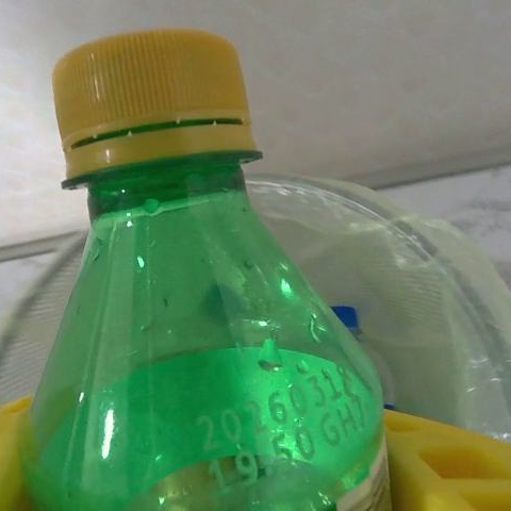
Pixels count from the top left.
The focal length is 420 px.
Side to side, the width of the yellow cap is about 0.02 m.
Lengthwise, the yellow cap comes in at around 0.04 m.
